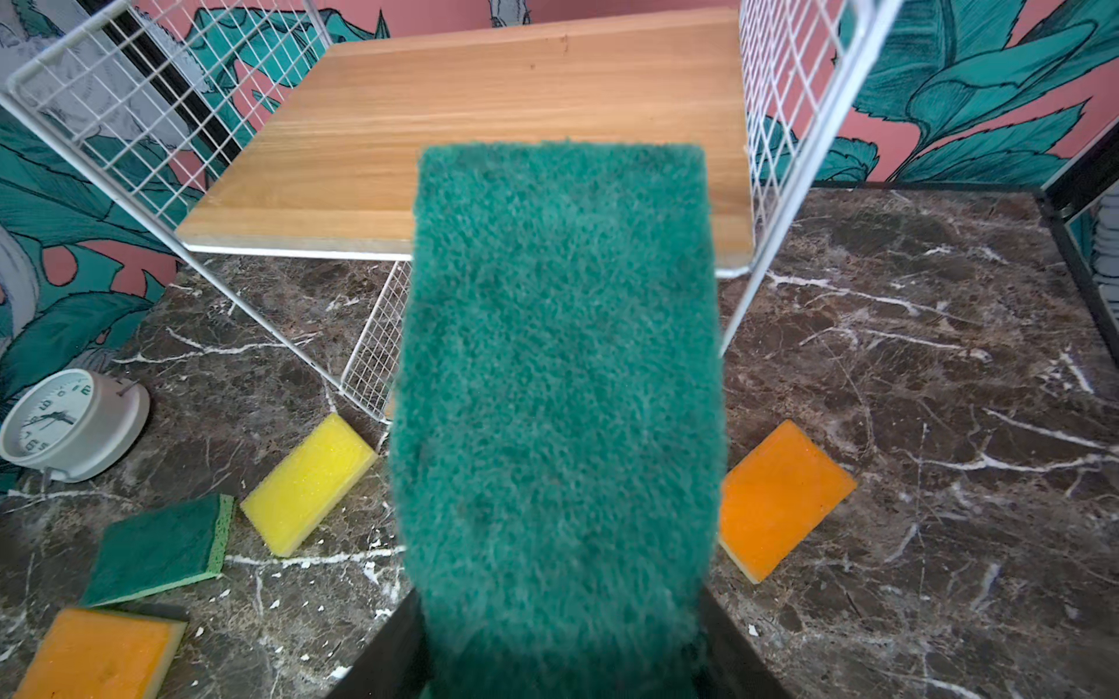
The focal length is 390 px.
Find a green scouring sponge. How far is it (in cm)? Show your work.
Position in the image: (161, 551)
Edge pixels: (146, 512), (167, 589)
Span in the image = √((167 - 146)² + (589 - 512)²) = 80 px
Real span ≈ 7.9 cm
Depth = focal length × real span / span in the image = 390 × 7.9 / 80 = 38.5 cm
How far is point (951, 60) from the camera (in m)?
0.409
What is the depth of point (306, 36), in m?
0.514
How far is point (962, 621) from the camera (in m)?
0.291
